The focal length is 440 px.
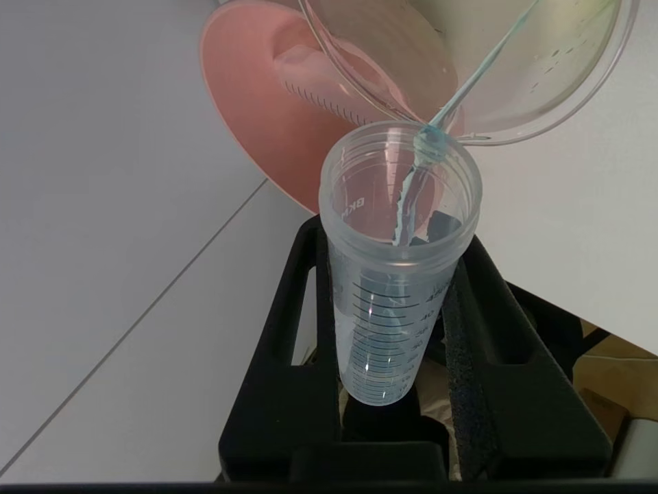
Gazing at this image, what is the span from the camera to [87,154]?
0.282m

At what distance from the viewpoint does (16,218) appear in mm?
264

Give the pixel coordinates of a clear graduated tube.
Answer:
(319, 86)

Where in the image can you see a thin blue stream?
[469,86]

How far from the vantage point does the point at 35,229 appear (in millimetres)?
277

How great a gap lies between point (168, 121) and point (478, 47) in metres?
0.216

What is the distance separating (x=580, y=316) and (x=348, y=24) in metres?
0.296

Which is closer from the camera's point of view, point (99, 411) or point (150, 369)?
point (99, 411)

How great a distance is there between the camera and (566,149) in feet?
0.769

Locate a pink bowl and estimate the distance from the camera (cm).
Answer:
(249, 116), 27.5 cm

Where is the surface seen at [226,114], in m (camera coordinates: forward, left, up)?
(0.267, 0.061, 0.079)

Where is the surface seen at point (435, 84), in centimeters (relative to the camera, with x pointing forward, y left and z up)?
(20.2, -5.0, 7.6)

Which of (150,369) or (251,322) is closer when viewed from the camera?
(150,369)

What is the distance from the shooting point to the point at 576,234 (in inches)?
10.97

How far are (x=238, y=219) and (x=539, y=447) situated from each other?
40.4 cm

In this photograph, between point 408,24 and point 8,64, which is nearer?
point 408,24

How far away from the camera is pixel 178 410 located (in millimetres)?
496

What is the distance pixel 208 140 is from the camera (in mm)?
363

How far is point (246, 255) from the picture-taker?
48.4 cm

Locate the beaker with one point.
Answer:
[530,83]

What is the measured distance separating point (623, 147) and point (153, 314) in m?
0.373
